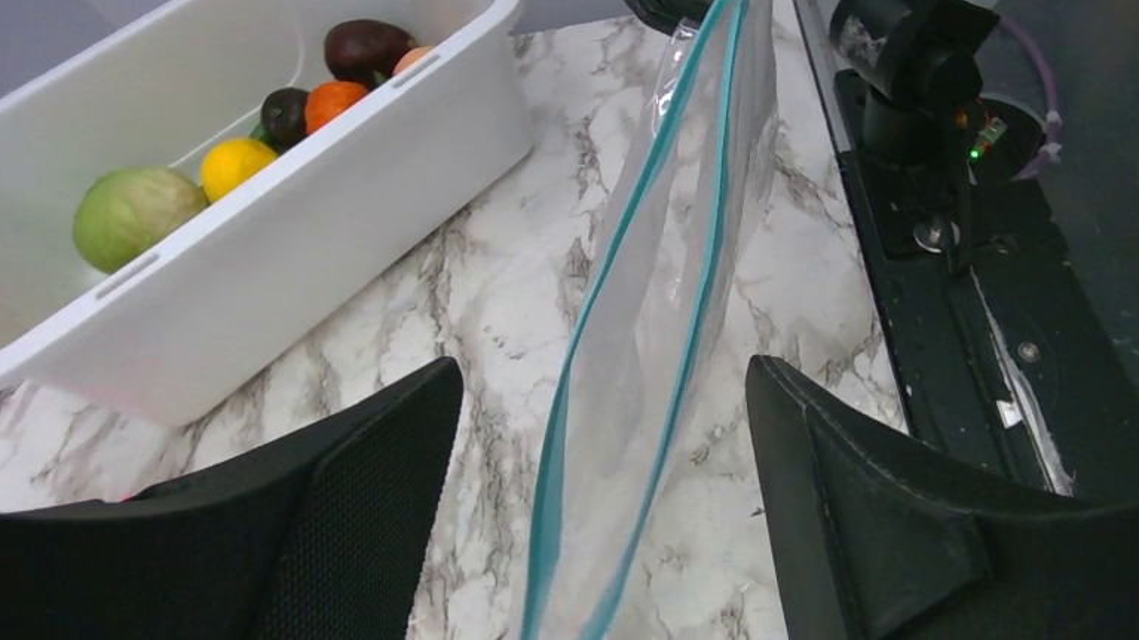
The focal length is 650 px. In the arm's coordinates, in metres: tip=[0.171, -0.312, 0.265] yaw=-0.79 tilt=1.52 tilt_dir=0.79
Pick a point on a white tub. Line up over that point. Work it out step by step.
White tub: pixel (149, 336)
Spot straight below the gripper: (716, 598)
Offset right in the image ≈ -0.325 m
Offset up in the image ≈ 0.143 m
Image right, in the arm's axes = (cos(yaw), sin(yaw)) = (cos(-0.79), sin(-0.79)) = (0.704, -0.710)
Image up, in the arm's axes = (-sin(yaw), cos(yaw)) = (0.710, 0.704)
Move = offset right × image right + offset up × image up = -0.325 × (0.704, -0.710) + 0.143 × (0.710, 0.704) = (-0.127, 0.331) m
New position = tip + move = (0.171, -0.312) + (-0.127, 0.331) = (0.044, 0.019) m
Distance to move = √((-0.127)² + 0.331²) = 0.355 m
Lined up before the move (within 0.02 m)? 0.355 ≥ 0.02, so no
